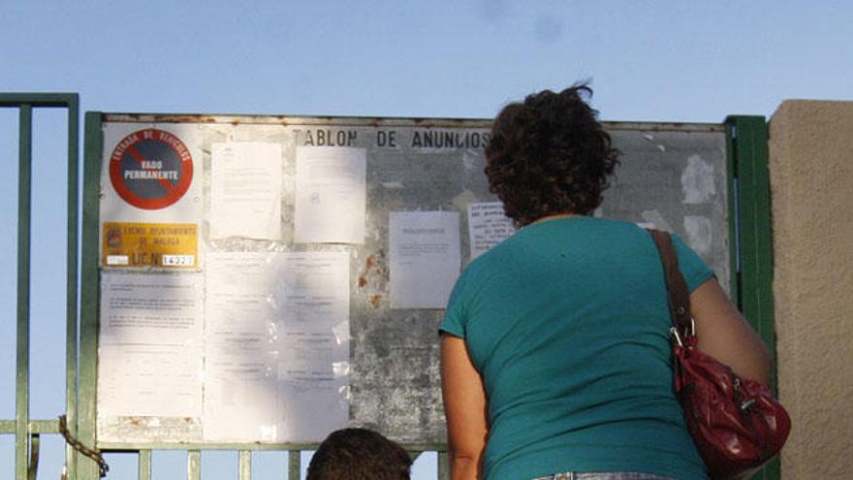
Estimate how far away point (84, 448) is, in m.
4.867
